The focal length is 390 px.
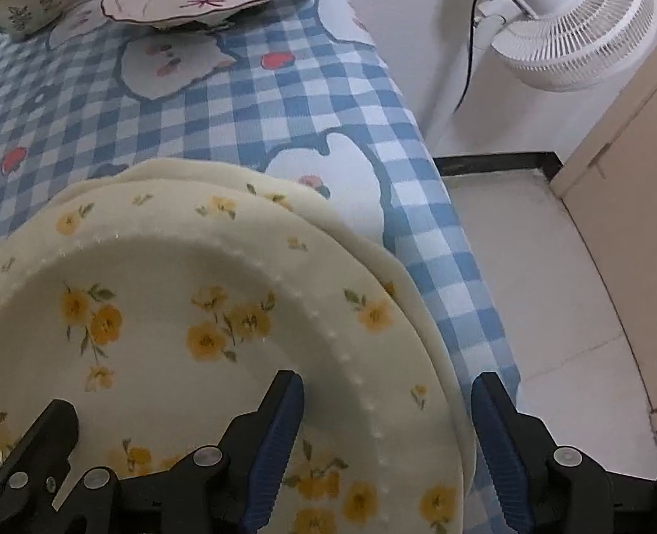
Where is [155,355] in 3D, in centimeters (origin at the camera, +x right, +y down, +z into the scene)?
(-6.5, 3.2, 13.3)

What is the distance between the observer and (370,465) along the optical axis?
0.333 feet

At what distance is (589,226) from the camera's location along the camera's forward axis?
40.21 inches

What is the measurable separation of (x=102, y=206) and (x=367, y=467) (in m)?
0.129

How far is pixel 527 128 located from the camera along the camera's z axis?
38.14 inches

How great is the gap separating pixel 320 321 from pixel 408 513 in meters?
0.063

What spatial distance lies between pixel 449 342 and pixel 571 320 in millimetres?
1024

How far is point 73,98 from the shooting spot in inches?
8.45

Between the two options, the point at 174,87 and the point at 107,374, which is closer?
the point at 107,374

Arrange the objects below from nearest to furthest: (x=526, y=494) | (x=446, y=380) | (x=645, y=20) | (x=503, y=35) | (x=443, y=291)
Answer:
(x=526, y=494)
(x=446, y=380)
(x=443, y=291)
(x=645, y=20)
(x=503, y=35)

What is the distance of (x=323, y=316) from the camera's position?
4.63 inches

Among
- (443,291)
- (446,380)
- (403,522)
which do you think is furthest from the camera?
(443,291)

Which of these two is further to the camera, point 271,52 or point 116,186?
point 271,52

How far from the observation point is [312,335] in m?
0.118

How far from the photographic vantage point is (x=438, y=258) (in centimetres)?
17.5

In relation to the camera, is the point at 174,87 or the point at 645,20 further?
the point at 645,20

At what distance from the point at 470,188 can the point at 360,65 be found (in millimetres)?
976

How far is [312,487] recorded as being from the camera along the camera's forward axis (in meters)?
0.110

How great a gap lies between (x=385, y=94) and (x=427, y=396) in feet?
0.606

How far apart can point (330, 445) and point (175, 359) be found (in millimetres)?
64

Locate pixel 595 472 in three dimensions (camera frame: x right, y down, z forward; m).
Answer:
(0.055, 0.044, 0.060)

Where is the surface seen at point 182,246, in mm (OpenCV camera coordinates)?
(-50, -7, 128)

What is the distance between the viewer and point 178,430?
4.94 inches
